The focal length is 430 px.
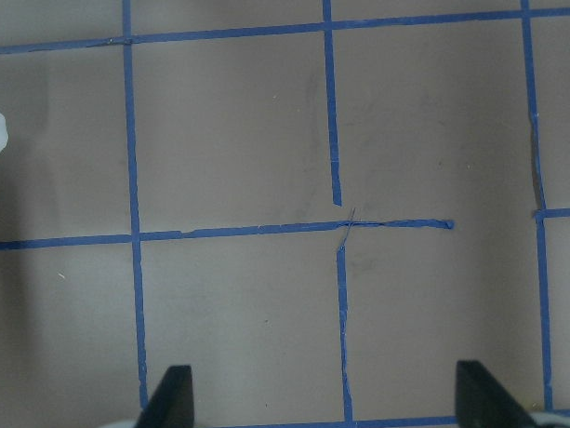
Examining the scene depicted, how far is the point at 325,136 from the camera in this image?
1.694 feet

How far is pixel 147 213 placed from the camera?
521 millimetres

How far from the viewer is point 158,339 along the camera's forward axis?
20.50 inches

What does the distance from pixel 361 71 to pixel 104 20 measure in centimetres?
31.5

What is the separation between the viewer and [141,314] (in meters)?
0.521

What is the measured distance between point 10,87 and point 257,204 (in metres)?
0.332

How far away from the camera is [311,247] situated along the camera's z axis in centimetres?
51.7

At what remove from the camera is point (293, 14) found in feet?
1.698

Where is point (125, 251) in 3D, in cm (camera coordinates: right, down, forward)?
(-19.2, 4.5, 52.2)

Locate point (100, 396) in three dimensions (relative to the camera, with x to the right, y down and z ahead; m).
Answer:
(-0.223, 0.222, 0.522)

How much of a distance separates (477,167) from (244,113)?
0.286 metres

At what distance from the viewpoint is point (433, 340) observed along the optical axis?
51.3 centimetres

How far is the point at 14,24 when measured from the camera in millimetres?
526

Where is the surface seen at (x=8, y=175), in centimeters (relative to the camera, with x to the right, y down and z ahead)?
(-33.5, -4.7, 52.5)

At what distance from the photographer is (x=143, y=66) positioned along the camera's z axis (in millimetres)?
522

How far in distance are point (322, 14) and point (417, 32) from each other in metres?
0.116

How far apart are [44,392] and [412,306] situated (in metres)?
0.458

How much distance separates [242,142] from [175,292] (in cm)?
19.7
